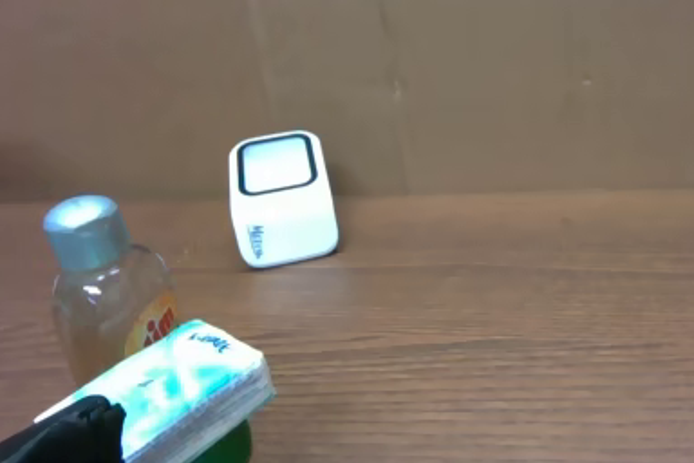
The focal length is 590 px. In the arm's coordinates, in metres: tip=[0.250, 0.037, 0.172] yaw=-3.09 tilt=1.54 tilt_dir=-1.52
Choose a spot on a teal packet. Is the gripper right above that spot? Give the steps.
Teal packet: at (190, 386)
Where the gripper would land: below the picture
Offset right in the picture ≈ -0.102 m
Offset up in the picture ≈ 0.103 m
Picture right, in the arm's axes = (cos(yaw), sin(yaw)) = (cos(-3.09), sin(-3.09)) = (-0.999, -0.052)
Picture up, in the arm's axes = (-sin(yaw), cos(yaw)) = (0.052, -0.999)
Move = offset right × picture right + offset up × picture up = -0.102 × (-0.999, -0.052) + 0.103 × (0.052, -0.999) = (0.107, -0.098) m
Goal = tip + move = (0.250, 0.037) + (0.107, -0.098) = (0.357, -0.061) m
Distance to move = √(0.107² + (-0.098)²) = 0.145 m
Lined up (within 0.02 m)? 0.145 ≥ 0.02, so no
